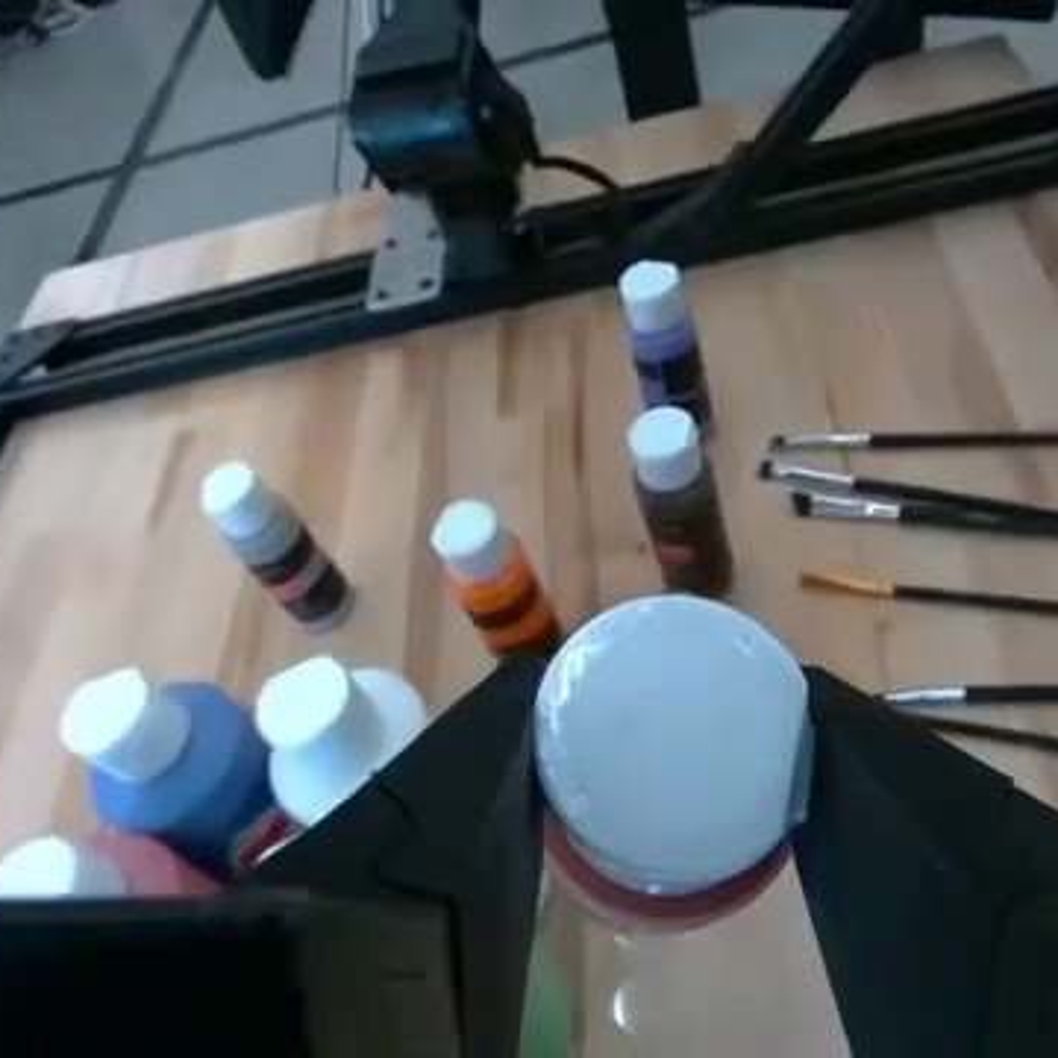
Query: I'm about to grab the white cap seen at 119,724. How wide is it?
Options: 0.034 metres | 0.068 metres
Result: 0.034 metres
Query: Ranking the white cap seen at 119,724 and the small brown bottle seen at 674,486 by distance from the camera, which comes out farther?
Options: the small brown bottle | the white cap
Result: the small brown bottle
